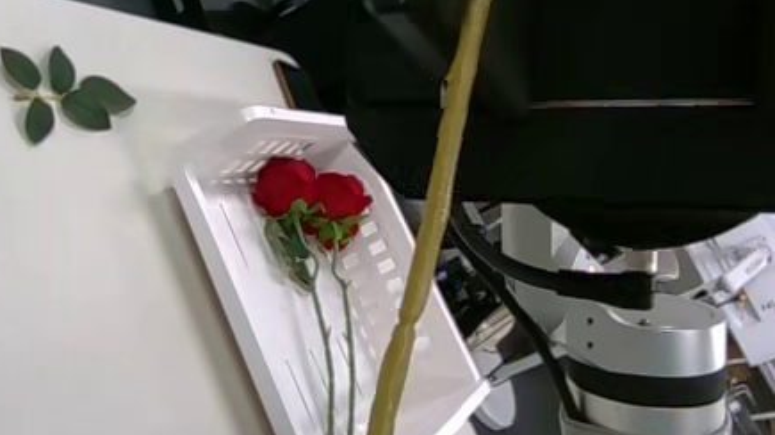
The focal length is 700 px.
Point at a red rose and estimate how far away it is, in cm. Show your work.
Location: (277, 186)
Opposite edges: (253, 187), (314, 187)
Size in the image = 314 − 253 = 61 px
True size ≈ 6.8 cm
Depth = focal length × true size ÷ size in the image = 700 × 6.8 ÷ 61 = 78.0 cm
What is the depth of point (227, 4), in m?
2.350
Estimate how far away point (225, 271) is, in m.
0.657
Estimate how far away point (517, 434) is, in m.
2.953
